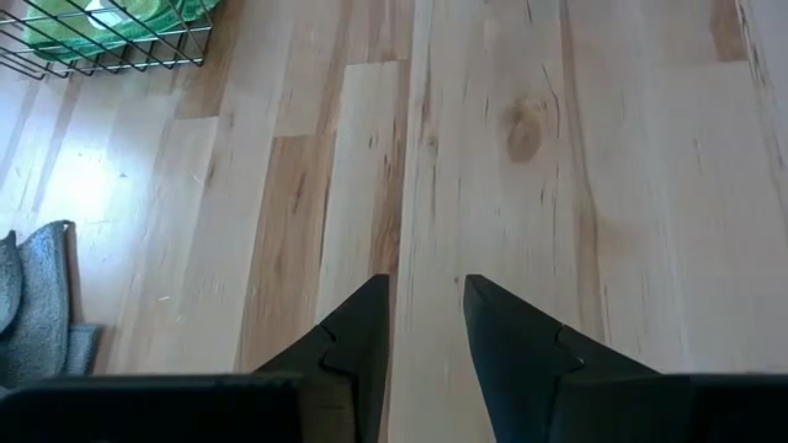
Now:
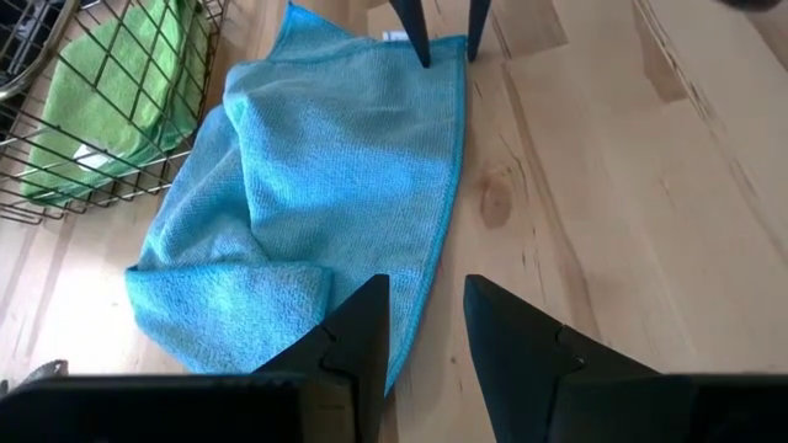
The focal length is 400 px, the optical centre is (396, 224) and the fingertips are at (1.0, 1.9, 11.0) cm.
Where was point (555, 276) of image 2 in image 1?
[569, 218]
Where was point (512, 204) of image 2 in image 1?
[541, 141]
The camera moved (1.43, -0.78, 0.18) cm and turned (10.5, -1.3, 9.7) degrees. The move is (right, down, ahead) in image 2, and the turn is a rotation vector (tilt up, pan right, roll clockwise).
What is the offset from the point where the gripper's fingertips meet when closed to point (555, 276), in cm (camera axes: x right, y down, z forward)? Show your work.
Same point in image 1: (569, 218)
Lens distortion: small
With the camera's turn undone = (569, 218) rotated by (-10.5, 1.3, -9.7) degrees = (584, 261)
Disparity in x = 584 - 555 = 29 px
Pixels from centre = 584 - 396 = 188 px
Depth = (focal length * move right - pixels from centre * move ahead) / disparity = (400 * 1.43 - 188 * 0.18) / 29 = (572 - 33.84) / 29 = 538.16 / 29 = 18.6 cm
Right of the camera = (x - centre x) * depth / focal length = (555 - 396) * 18.6 / 400 = 7.4 cm
Down from the camera = (y - centre y) * depth / focal length = (276 - 224) * 18.6 / 400 = 2.4 cm
Offset = (right, down, depth) - fingertips = (7.4, 2.4, 18.6) - (1.0, 1.9, 11.0) = (6.4, 0.5, 7.6) cm
Is that point where the fingertips would close? no
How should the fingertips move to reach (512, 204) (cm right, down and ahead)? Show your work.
Same point in image 1: (541, 141)
Lens distortion: small
With the camera's turn undone = (541, 141) rotated by (-10.5, 1.3, -9.7) degrees = (538, 191)
Disparity in x = 538 - 512 = 26 px
Pixels from centre = 538 - 396 = 142 px
Depth = (focal length * move right - pixels from centre * move ahead) / disparity = (400 * 1.43 - 142 * 0.18) / 26 = (572 - 25.56) / 26 = 546.44 / 26 = 21.0 cm
Right of the camera = (x - centre x) * depth / focal length = (512 - 396) * 21.0 / 400 = 6.1 cm
Down from the camera = (y - centre y) * depth / focal length = (204 - 224) * 21.0 / 400 = -1.1 cm
Offset = (right, down, depth) - fingertips = (6.1, -1.1, 21.0) - (1.0, 1.9, 11.0) = (5.1, -3.0, 10.0) cm
Is that point where the fingertips would close? no
